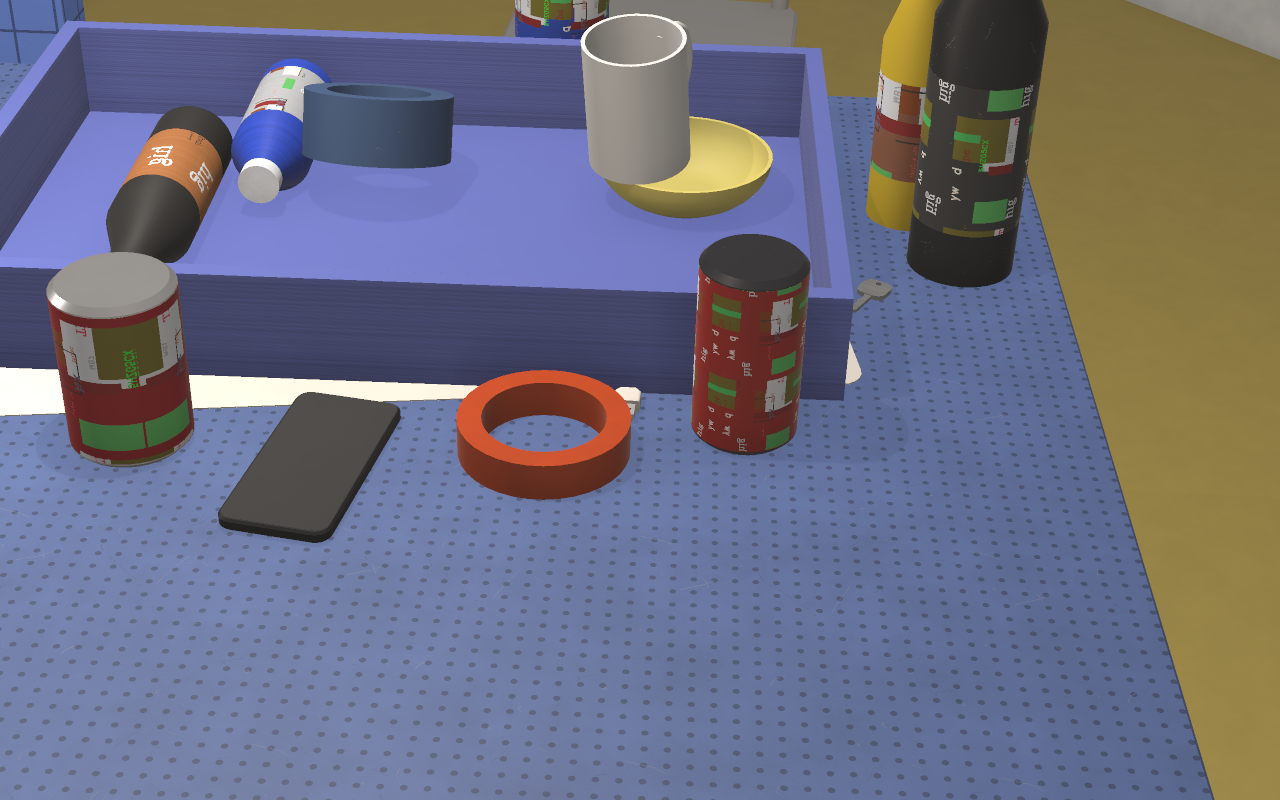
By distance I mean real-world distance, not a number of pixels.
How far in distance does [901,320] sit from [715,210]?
17.1 cm

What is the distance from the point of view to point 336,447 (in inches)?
45.74

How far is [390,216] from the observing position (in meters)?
1.427

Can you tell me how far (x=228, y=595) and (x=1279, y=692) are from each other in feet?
5.586

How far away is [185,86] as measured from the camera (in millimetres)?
1553

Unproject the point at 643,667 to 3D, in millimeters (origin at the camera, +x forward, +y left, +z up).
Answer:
(1014, -2, -140)

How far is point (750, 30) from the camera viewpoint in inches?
116.28

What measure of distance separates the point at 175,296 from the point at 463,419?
18.3 cm

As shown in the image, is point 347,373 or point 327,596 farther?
point 347,373

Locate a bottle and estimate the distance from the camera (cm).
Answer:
(170,185), 133.6 cm

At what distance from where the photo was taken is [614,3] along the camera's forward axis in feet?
9.947

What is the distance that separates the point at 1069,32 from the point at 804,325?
3.253 meters

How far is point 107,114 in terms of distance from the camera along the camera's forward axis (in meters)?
1.563

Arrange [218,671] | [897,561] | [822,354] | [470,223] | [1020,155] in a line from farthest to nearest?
[470,223] → [1020,155] → [822,354] → [897,561] → [218,671]

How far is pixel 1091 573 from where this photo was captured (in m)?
1.093

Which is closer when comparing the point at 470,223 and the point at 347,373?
the point at 347,373

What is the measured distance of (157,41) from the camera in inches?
60.33

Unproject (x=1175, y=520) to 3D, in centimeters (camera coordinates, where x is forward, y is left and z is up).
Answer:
(269.6, -74.6, -16.8)
